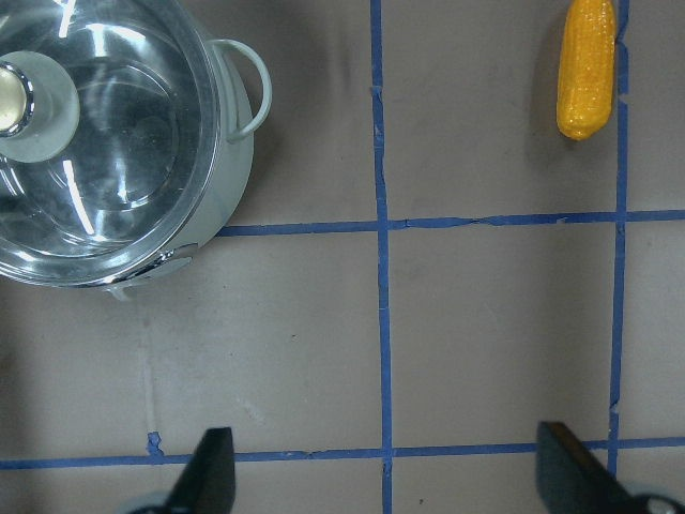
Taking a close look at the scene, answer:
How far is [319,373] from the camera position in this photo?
0.510m

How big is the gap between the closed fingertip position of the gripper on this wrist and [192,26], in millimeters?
311

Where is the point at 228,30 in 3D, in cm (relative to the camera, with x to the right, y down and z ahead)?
(-11.5, -21.3, 47.2)

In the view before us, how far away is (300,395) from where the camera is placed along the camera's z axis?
51.3cm

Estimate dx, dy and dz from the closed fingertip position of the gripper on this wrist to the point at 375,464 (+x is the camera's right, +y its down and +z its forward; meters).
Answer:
(0.017, 0.162, 0.362)

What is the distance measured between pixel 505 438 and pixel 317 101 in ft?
1.295

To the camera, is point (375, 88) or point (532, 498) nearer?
point (375, 88)

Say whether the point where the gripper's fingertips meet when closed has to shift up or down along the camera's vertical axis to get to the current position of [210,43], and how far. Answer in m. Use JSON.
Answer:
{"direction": "up", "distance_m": 0.210}

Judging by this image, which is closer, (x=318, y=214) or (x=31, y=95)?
(x=31, y=95)

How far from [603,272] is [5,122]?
514 millimetres

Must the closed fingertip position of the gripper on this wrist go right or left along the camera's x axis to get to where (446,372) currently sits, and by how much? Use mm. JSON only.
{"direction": "right", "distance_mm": 90}

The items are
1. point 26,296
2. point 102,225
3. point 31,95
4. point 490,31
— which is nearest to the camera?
point 31,95

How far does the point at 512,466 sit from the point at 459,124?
1.174 ft

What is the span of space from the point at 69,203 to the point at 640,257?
54.6 cm

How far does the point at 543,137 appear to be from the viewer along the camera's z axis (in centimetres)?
48.3

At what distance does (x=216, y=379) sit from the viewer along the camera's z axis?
512 mm

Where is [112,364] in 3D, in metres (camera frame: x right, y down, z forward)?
(-0.244, 0.115, 0.510)

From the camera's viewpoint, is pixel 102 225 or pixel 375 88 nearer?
pixel 102 225

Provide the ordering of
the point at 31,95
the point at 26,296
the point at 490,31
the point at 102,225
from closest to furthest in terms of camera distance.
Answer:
the point at 31,95, the point at 102,225, the point at 490,31, the point at 26,296

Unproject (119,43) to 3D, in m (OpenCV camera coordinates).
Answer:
(-0.196, -0.179, 0.421)

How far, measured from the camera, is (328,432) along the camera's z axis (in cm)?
51.7

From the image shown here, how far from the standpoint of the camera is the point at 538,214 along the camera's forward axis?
491mm

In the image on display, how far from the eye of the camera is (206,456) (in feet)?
0.413

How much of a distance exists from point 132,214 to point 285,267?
0.149 meters

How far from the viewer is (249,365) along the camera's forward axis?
0.510 m

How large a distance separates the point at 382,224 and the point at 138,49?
269 millimetres

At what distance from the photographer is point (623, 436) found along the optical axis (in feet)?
1.694
